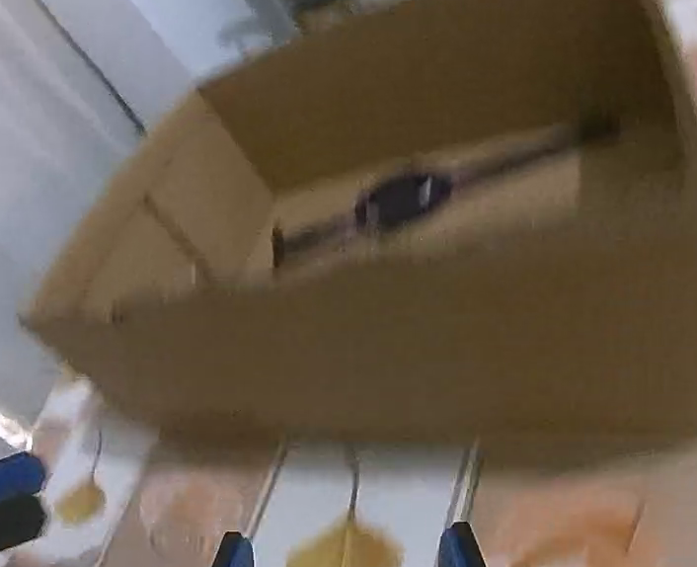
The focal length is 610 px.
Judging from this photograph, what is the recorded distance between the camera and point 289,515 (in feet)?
0.83

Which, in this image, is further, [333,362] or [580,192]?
[580,192]

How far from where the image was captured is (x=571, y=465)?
0.21 metres

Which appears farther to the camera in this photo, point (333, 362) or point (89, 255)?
point (89, 255)

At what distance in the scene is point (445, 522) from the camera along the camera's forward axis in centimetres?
21.5

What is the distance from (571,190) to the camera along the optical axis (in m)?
0.31

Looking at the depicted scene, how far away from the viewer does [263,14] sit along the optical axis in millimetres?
1949

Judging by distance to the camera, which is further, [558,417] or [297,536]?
[297,536]

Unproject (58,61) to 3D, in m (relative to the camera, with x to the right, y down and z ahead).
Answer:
(-0.837, -0.692, 1.572)

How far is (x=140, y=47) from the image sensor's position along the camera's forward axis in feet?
5.29

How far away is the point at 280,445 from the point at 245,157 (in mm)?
237

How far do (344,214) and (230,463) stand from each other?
0.17m

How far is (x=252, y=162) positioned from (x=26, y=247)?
1232 mm

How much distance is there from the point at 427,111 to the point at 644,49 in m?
0.14

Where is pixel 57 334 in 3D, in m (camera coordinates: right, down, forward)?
(-0.136, 0.019, 0.260)

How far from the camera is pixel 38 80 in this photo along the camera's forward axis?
150.3cm

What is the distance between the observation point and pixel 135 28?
5.139 ft
